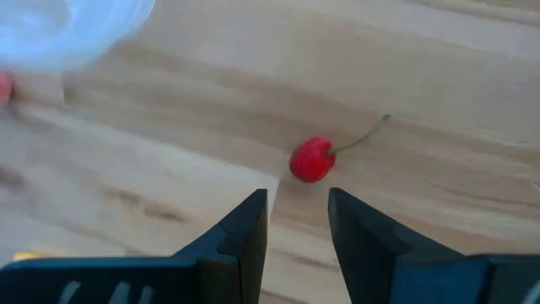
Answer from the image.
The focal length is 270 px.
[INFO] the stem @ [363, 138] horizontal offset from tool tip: Right by 3.6 cm.
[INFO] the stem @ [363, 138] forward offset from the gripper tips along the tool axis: 4.1 cm.
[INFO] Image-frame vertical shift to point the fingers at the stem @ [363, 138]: Up.
